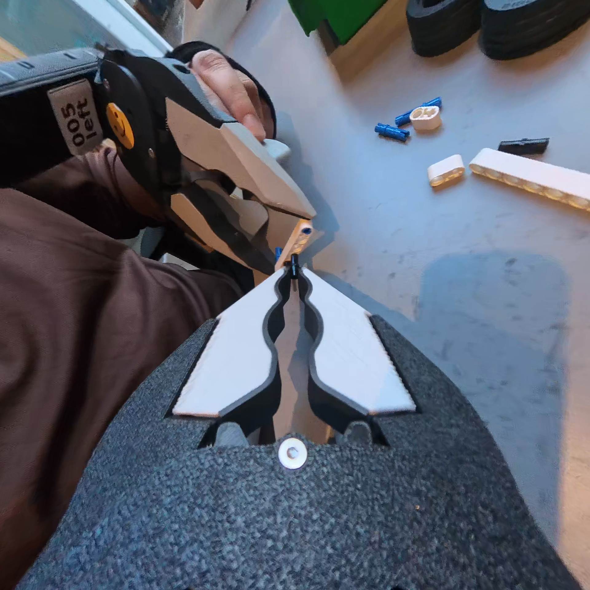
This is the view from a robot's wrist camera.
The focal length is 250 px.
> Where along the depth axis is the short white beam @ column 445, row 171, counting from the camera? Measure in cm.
12.0
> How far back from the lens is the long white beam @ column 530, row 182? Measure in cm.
9.8
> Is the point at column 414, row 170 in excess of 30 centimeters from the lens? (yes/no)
No
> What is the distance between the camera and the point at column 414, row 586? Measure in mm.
37
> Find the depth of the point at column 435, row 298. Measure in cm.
11.6
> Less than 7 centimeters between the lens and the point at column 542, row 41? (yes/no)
No
